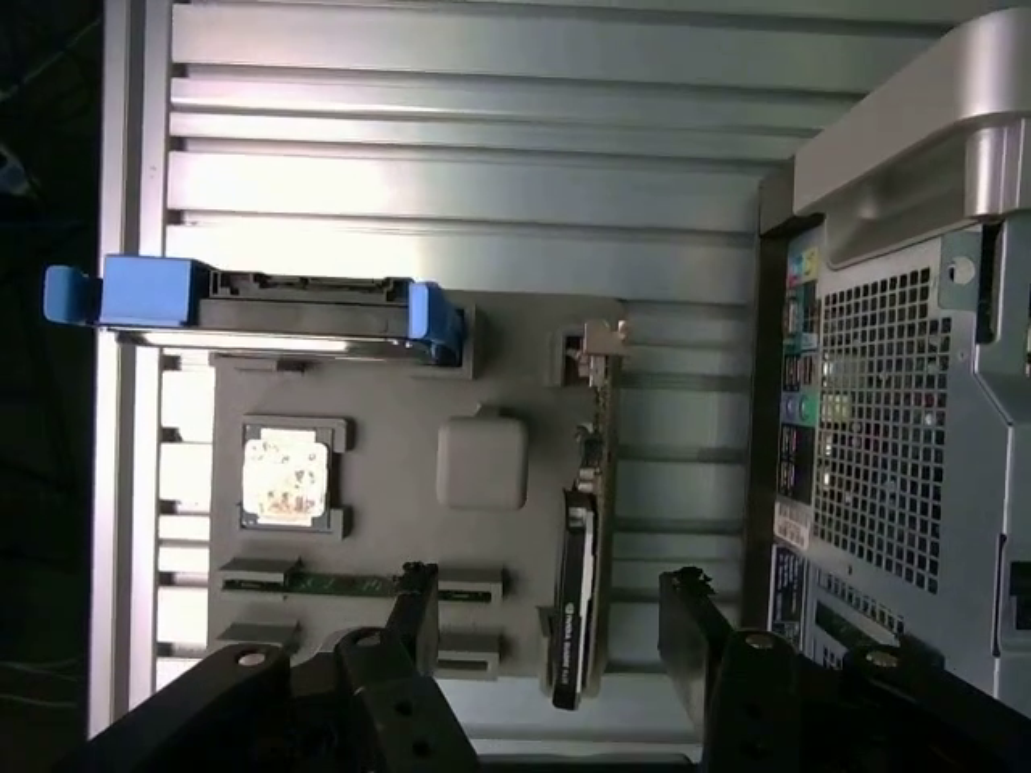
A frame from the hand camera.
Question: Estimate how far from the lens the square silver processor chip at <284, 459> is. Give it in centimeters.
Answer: About 32.7 cm.

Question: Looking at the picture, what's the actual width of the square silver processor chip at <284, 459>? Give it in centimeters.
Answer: About 4.4 cm.

